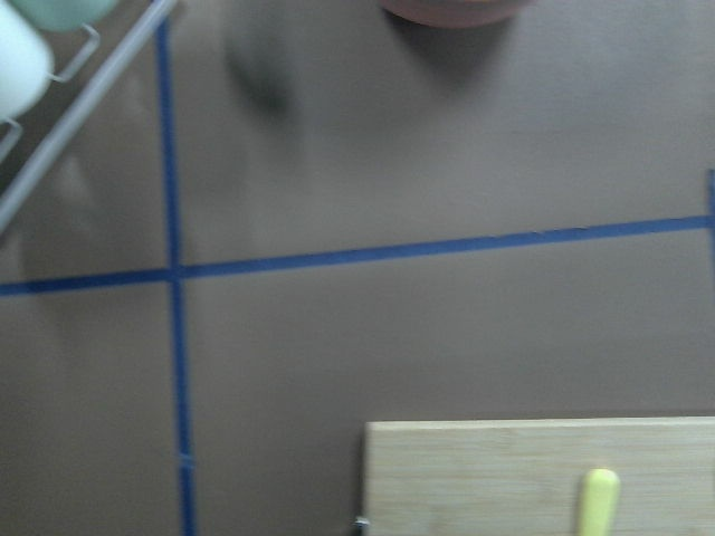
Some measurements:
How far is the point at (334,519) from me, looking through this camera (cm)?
37.4 centimeters
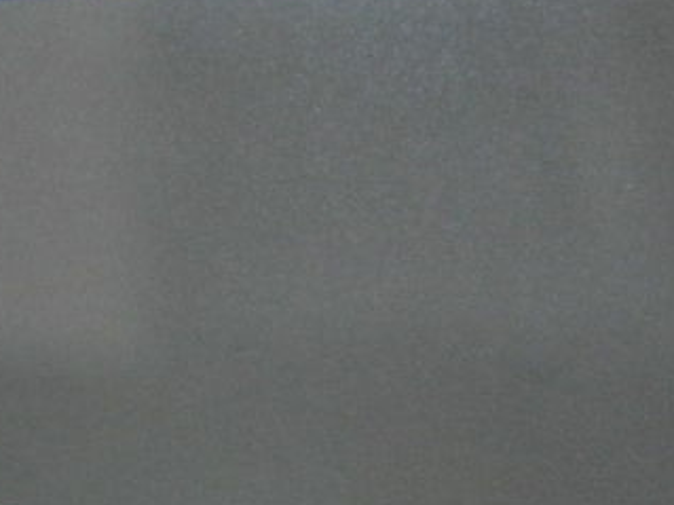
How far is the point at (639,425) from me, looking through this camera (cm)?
18.1 centimeters
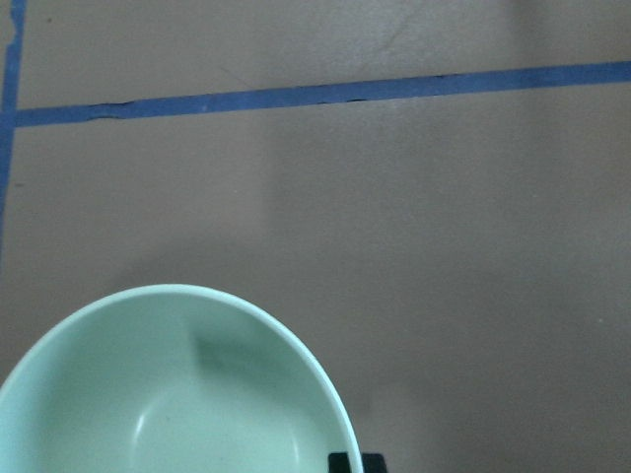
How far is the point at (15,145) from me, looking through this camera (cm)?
24.6 centimeters
